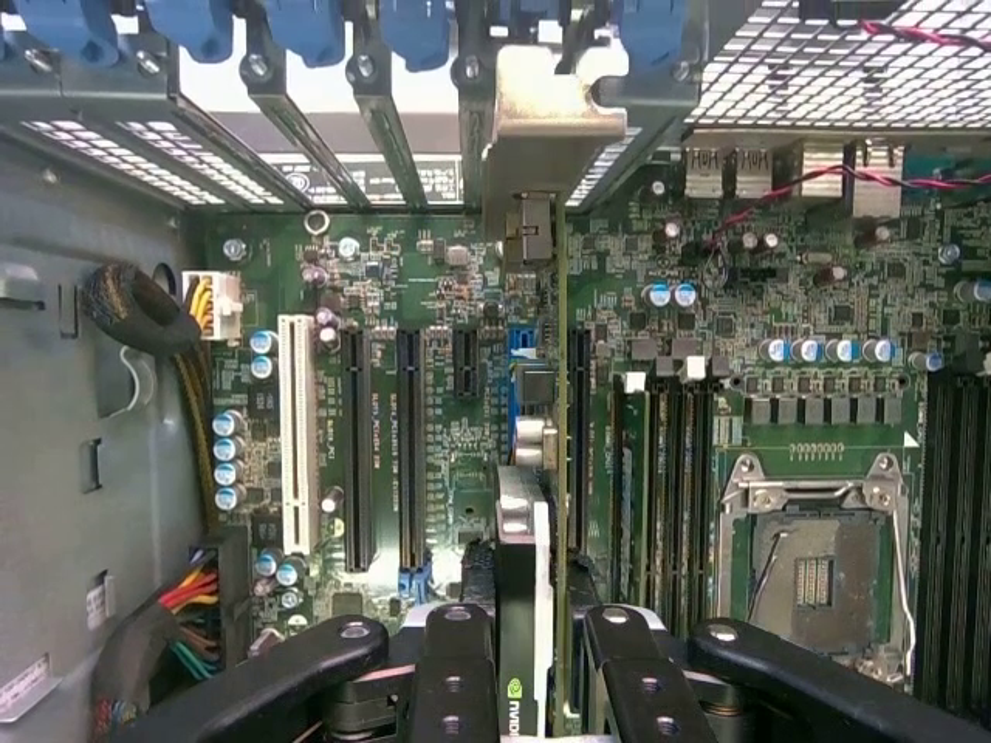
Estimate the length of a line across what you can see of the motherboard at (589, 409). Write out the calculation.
Real size ~ 27.4 cm
Edges: (214, 379), (924, 436)
Size in the image = sqrt((924 - 214)**2 + (436 - 379)**2) = 712 px
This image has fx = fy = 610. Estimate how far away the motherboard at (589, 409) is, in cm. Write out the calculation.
Distance from the camera = focal length * real size / size in the image = 610 * 27.4 / 712 = 23.5 cm
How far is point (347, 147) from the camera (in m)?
0.152
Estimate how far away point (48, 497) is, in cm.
15.1
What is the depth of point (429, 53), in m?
0.110
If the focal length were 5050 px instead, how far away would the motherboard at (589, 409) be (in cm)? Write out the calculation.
Distance from the camera = focal length * real size / size in the image = 5050 * 27.4 / 712 = 194.3 cm
